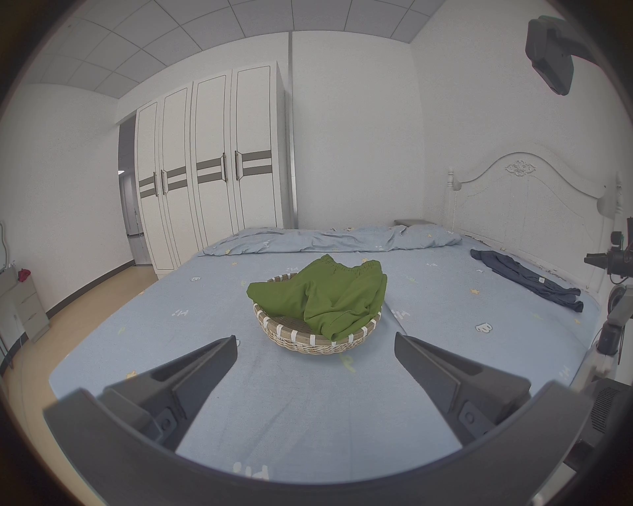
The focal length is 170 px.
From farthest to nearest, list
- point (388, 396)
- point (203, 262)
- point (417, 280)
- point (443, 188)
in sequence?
point (443, 188), point (203, 262), point (417, 280), point (388, 396)

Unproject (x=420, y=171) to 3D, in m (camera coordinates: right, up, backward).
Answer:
(1.252, 0.980, -1.732)

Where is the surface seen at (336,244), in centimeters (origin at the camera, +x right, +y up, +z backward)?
(10.6, 4.8, -91.3)

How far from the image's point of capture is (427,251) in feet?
2.768

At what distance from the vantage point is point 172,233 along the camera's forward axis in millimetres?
1384

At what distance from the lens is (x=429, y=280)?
1.772 ft

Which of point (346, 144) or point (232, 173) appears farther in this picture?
point (346, 144)

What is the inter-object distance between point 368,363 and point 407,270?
0.468 metres

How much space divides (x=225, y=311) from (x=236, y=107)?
1550mm

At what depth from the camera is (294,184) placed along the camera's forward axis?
5.746 ft

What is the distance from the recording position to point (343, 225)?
191.7 centimetres

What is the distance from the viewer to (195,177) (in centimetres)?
122.9

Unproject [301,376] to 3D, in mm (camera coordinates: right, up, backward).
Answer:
(-25, -212, -254)

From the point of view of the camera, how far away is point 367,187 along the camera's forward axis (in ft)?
5.902

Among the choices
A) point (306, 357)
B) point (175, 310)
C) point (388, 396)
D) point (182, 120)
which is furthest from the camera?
point (182, 120)

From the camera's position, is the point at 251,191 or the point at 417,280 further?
the point at 251,191

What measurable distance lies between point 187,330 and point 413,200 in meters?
2.277

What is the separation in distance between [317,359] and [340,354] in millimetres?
45

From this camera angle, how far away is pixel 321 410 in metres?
0.196

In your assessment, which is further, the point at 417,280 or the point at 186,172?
the point at 186,172

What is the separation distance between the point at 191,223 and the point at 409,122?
8.444ft

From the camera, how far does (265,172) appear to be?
1.255 metres

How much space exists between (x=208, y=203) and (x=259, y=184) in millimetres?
498
